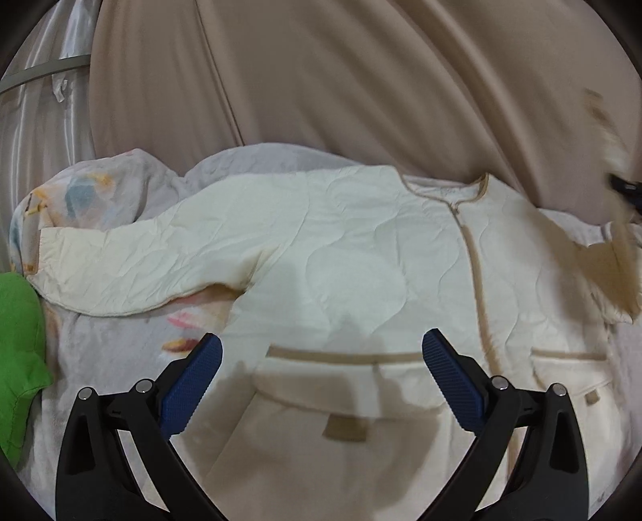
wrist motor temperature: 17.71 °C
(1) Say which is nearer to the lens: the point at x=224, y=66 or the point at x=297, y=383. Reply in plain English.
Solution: Of the point at x=224, y=66 and the point at x=297, y=383, the shallower in depth is the point at x=297, y=383.
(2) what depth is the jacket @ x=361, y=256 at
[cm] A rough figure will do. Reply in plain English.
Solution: From the viewpoint of this photo, the jacket @ x=361, y=256 is 26 cm away.
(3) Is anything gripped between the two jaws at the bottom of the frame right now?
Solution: No, those jaws are open with nothing clamped between them.
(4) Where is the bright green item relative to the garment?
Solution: The green item is at the left edge, below the garment's outstretched sleeve.
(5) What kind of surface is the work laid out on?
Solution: A pale, patterned blanket or sheet
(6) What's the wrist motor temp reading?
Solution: The wrist motor temperature reads 17.71 °C.
